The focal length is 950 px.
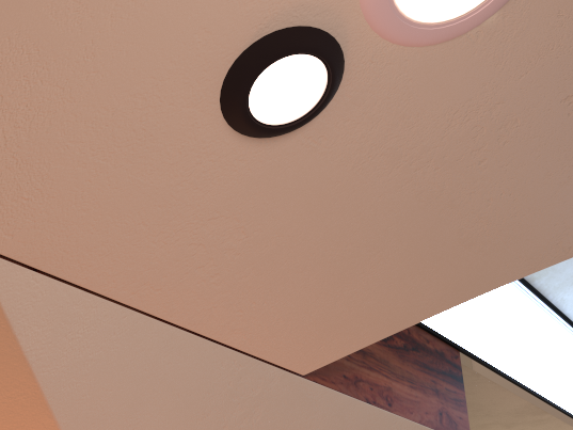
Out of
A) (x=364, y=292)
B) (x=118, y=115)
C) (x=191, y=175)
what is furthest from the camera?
(x=364, y=292)

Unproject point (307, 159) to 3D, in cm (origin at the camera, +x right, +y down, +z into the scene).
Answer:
(4, -11, 185)

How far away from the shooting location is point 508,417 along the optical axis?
4622 millimetres

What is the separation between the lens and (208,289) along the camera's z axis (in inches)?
77.6

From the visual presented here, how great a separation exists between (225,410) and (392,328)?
52 cm

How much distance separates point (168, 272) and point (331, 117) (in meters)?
0.44

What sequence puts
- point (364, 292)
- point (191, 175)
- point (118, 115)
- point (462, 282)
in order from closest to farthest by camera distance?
point (118, 115)
point (191, 175)
point (364, 292)
point (462, 282)

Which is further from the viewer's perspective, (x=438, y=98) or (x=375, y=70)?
(x=438, y=98)

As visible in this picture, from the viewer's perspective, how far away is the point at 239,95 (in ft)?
5.33

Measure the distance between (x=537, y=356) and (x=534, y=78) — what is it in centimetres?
286

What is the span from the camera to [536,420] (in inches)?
186

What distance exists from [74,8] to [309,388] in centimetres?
135

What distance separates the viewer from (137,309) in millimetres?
1907

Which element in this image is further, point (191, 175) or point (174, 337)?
point (174, 337)

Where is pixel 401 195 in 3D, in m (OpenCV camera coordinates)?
(0.25, -0.04, 2.08)

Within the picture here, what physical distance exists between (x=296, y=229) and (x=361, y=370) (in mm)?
888

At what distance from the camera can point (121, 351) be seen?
1.90 metres

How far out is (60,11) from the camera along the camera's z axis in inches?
54.4

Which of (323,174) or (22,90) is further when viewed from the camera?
(323,174)

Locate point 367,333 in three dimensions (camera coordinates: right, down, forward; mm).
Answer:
(209, 305, 2425)

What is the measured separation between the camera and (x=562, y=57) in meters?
1.99

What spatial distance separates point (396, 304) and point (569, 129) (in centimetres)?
59

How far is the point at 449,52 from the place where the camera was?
72.1 inches
